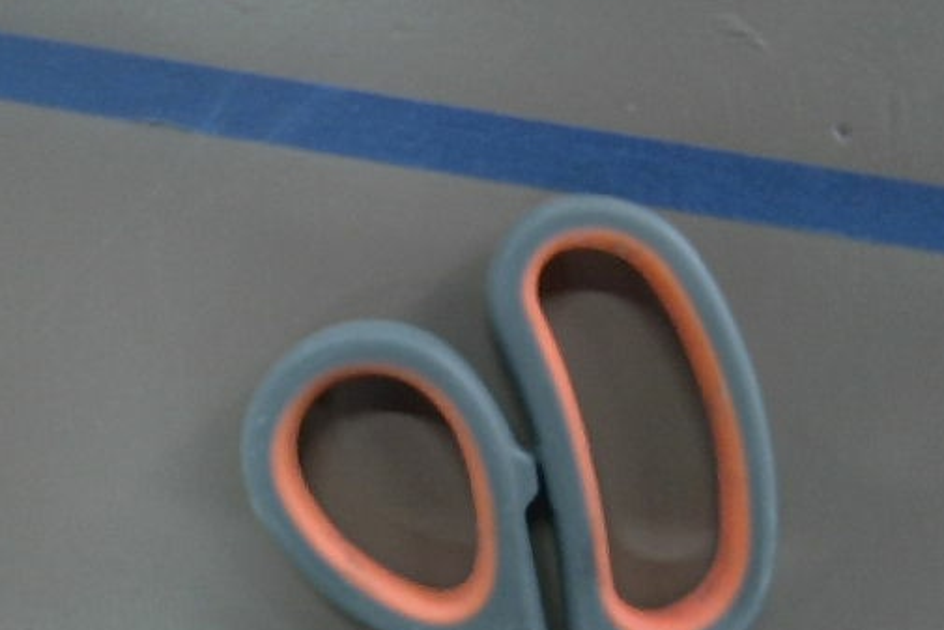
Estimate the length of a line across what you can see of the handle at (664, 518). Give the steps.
Real size ≈ 3.5 cm
Opposite edges: (559, 539), (772, 497)
Size in the image = sqrt((772 - 559)^2 + (539 - 497)^2) = 217 px
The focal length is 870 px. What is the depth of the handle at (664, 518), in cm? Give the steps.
Depth = focal length * real size / size in the image = 870 * 3.5 / 217 = 14.0 cm
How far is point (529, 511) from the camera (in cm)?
14.1
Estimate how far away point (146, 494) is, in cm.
14.3
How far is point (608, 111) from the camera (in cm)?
13.4
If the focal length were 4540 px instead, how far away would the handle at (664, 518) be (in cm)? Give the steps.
Depth = focal length * real size / size in the image = 4540 * 3.5 / 217 = 73.2 cm
